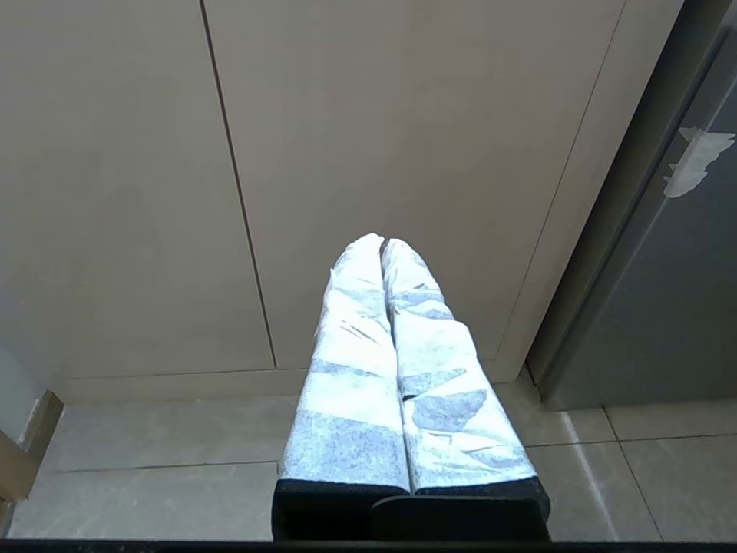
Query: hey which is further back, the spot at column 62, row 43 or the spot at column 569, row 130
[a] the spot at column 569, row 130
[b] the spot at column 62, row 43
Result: a
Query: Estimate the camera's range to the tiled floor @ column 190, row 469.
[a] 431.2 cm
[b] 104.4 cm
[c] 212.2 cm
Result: b
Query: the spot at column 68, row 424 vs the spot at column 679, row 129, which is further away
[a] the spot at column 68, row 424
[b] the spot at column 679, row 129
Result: a
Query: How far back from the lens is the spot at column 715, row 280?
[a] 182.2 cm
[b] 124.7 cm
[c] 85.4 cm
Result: c
